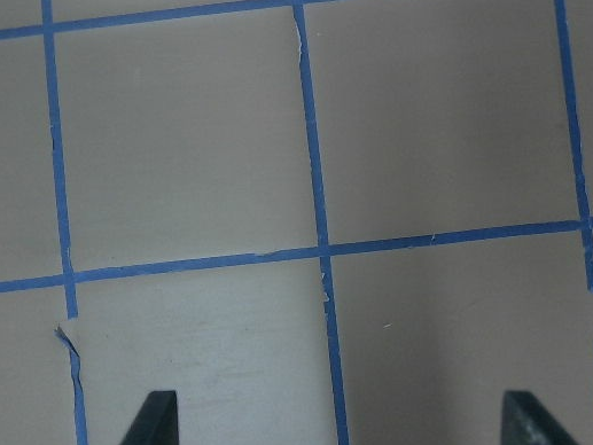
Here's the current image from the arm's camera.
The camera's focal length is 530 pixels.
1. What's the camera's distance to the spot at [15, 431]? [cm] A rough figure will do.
I'd say 50 centimeters.
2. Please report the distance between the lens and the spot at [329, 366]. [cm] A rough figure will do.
About 49 centimeters from the camera.
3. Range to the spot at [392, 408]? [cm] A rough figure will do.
The spot at [392, 408] sits about 49 centimeters away.
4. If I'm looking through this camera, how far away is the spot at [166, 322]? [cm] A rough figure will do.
Maybe 49 centimeters.
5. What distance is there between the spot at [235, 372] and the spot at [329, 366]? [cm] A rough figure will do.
About 9 centimeters apart.
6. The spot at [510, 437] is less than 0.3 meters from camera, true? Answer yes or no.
yes
